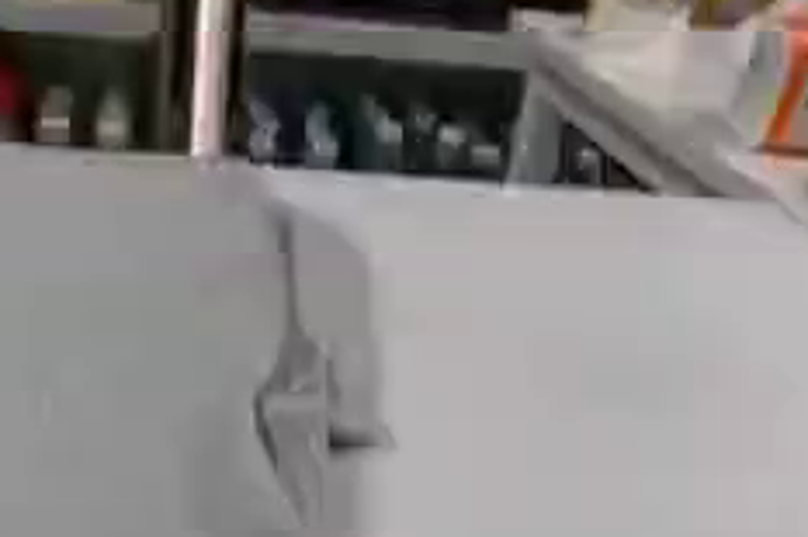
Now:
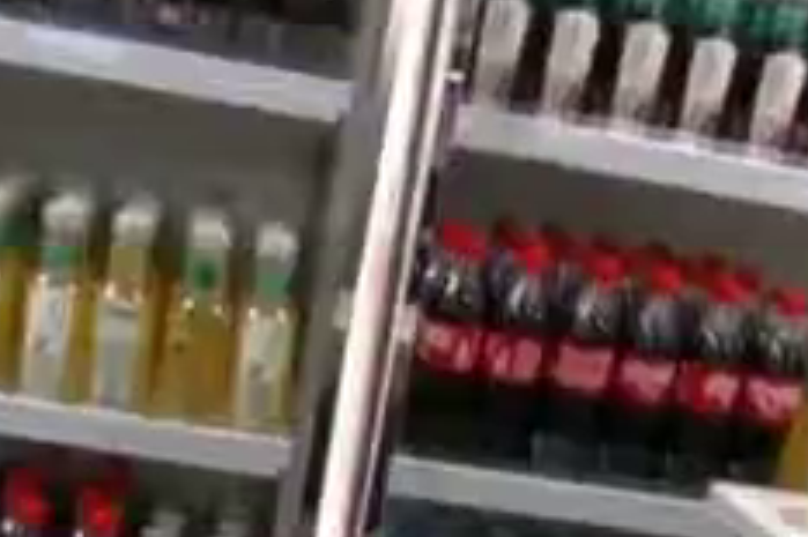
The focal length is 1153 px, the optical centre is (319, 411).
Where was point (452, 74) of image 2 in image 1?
out of view
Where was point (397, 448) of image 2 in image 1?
[252, 7]
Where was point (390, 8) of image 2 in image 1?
out of view
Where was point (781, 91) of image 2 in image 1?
out of view
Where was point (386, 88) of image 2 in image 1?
out of view
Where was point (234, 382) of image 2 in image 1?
out of view
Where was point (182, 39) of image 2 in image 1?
out of view
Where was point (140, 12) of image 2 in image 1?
out of view
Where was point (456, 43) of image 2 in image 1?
out of view
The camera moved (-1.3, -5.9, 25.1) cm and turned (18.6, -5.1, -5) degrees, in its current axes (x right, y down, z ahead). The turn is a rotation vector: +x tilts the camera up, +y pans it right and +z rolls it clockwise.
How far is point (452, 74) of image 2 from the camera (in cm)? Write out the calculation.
Match in image 1: out of view, so can't triangulate
Depth by eye ≈ 101.3 cm
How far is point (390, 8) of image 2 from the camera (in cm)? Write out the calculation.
Match in image 1: out of view, so can't triangulate
Depth by eye ≈ 100.7 cm
